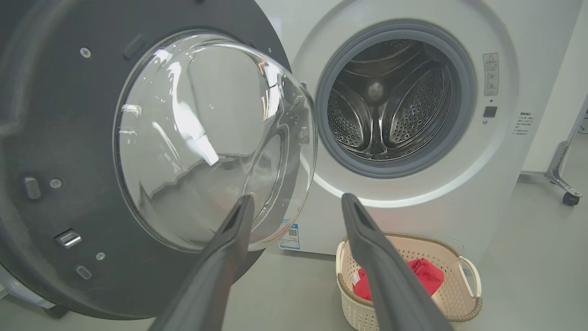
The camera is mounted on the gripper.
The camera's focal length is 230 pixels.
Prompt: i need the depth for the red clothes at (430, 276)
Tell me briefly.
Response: The camera is 460 millimeters from the red clothes at (430, 276).

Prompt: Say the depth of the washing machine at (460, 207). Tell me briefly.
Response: Roughly 543 millimeters from the viewpoint.

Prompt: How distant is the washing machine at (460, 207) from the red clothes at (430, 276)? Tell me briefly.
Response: Roughly 200 millimeters in a straight line.

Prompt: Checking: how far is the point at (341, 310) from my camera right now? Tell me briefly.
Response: The camera is 532 millimeters from the point at (341, 310).

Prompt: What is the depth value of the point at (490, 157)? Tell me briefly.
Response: 468 millimeters from the camera.

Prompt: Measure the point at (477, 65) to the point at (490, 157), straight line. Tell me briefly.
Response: Estimated: 193 millimeters.

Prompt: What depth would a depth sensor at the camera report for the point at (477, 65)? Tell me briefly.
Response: The point at (477, 65) sits about 415 millimeters away.

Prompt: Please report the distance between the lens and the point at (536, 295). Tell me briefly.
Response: The camera is 609 millimeters from the point at (536, 295).

